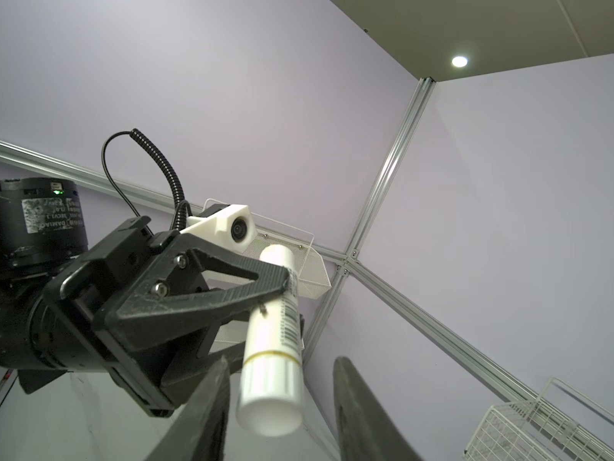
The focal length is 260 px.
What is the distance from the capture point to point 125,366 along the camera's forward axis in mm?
123

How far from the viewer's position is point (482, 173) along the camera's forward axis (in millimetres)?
614

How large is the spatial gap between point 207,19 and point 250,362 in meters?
0.63

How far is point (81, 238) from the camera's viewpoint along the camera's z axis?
0.17 metres

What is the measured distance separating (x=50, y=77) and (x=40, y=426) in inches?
22.83

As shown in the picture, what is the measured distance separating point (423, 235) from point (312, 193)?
0.30m

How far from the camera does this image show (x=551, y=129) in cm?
53.3

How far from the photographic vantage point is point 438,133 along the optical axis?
72.8 centimetres

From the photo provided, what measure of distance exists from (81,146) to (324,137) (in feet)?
1.81

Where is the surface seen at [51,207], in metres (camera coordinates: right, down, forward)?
(-0.169, -0.014, 0.153)

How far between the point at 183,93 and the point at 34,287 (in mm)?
483

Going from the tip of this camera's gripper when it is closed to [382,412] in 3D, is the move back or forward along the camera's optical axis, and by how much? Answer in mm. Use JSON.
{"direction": "back", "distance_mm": 24}

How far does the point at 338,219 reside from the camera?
2.657 ft

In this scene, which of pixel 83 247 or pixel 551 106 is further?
pixel 551 106

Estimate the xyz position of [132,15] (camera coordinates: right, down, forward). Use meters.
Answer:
(-0.327, -0.374, 0.441)

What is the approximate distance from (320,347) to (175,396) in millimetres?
816

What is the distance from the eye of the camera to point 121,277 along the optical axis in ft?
0.41

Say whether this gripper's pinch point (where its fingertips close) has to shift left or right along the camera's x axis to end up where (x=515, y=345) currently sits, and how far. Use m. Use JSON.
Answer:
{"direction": "right", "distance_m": 0.372}

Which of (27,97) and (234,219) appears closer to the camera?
(234,219)

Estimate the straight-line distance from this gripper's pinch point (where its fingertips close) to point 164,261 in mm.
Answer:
88

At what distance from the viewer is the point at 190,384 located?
0.13 m

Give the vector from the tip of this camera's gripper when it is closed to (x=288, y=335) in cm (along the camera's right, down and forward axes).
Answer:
(0.1, -0.8, 1.4)

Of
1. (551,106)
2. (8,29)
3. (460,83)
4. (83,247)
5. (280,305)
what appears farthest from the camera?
(460,83)

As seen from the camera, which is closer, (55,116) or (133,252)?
(133,252)

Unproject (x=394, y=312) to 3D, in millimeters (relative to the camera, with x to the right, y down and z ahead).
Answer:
(222, 196, 704)

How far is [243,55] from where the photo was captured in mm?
551

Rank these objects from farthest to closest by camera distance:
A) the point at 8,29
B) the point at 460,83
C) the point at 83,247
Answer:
the point at 460,83
the point at 8,29
the point at 83,247
